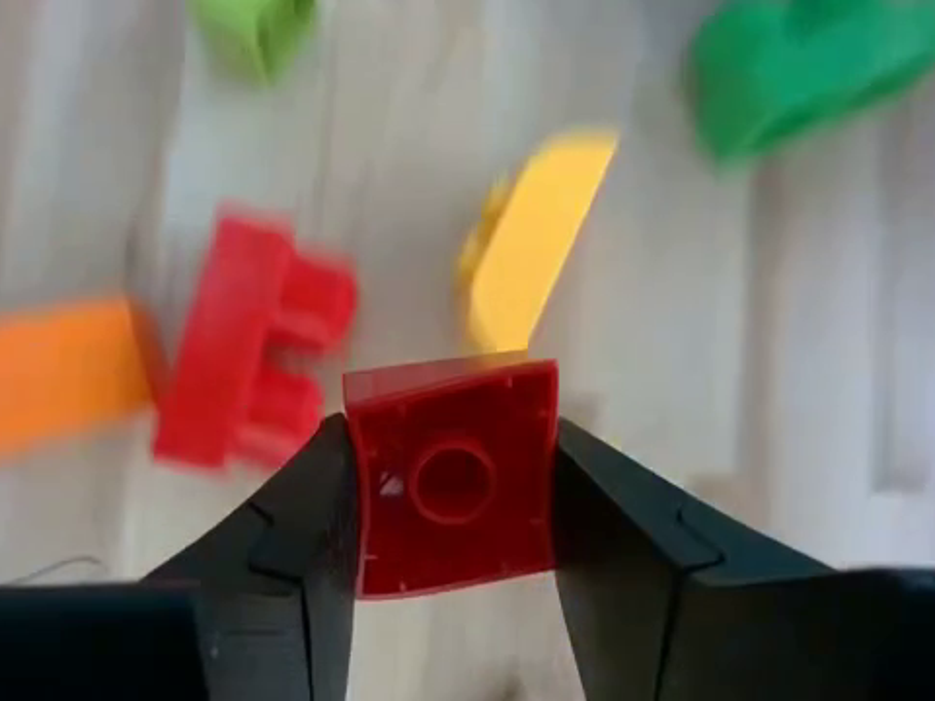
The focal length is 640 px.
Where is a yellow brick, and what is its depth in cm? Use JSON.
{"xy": [530, 238], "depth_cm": 16.0}
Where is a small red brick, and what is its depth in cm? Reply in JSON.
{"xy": [447, 478], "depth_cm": 9.4}
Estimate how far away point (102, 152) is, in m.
0.188
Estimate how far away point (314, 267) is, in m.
0.163
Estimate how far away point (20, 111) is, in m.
0.187
